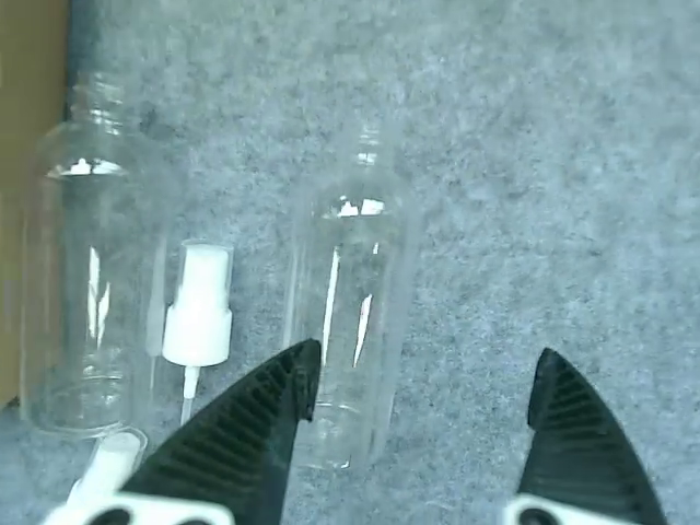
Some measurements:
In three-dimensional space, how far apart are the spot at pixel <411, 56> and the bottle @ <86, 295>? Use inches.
Approx. 5.8 in.
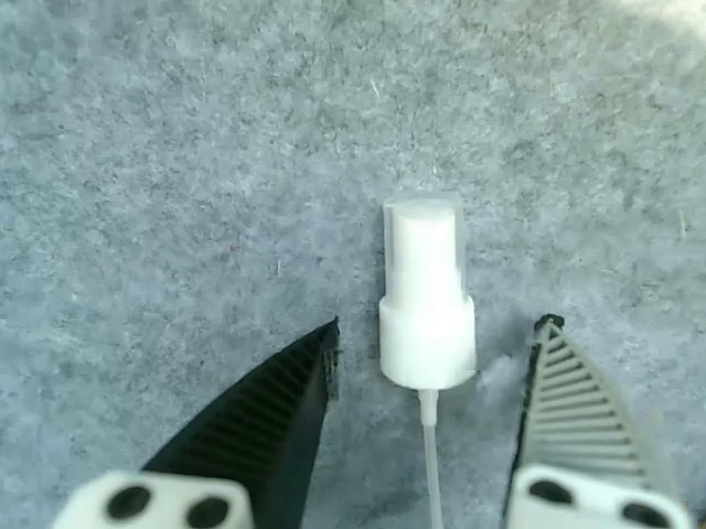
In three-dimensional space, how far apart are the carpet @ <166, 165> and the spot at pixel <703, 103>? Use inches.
Approx. 4.7 in.
